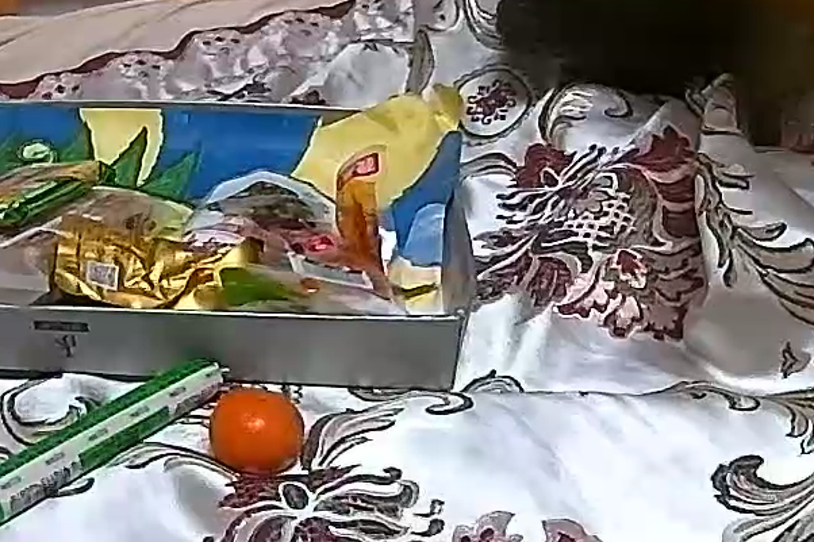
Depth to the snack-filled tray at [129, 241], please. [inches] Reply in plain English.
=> Looking through the camera, the snack-filled tray at [129, 241] is about 17.4in away.
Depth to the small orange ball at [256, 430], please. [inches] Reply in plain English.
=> Looking through the camera, the small orange ball at [256, 430] is about 14.0in away.
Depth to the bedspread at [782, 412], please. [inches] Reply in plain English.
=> Looking through the camera, the bedspread at [782, 412] is about 12.9in away.
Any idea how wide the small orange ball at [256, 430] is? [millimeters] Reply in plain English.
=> A gripper closing on the small orange ball at [256, 430] needs an opening of about 34mm.
